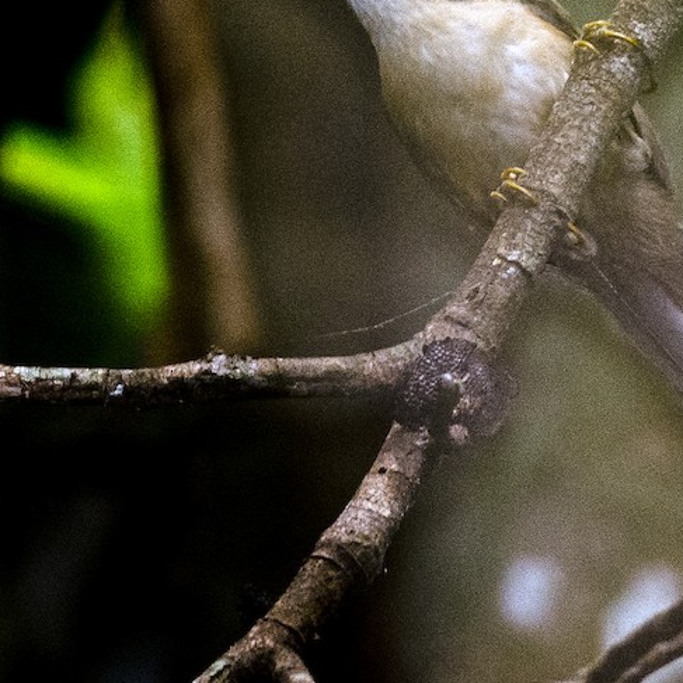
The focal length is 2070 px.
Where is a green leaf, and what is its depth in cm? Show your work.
Location: (104, 168)
Edge pixels: (114, 7), (138, 323)
Span in the image = sqrt((138 - 114)**2 + (323 - 7)**2) = 317 px
Real span ~ 9.6 cm
Distance from the camera = focal length * real span / span in the image = 2070 * 9.6 / 317 = 62.7 cm
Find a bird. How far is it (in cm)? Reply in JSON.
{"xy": [626, 213], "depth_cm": 51.4}
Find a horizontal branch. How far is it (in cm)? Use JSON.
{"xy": [87, 382], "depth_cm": 43.2}
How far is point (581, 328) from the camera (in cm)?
54.4
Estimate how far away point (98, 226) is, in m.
0.625
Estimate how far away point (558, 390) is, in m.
0.545
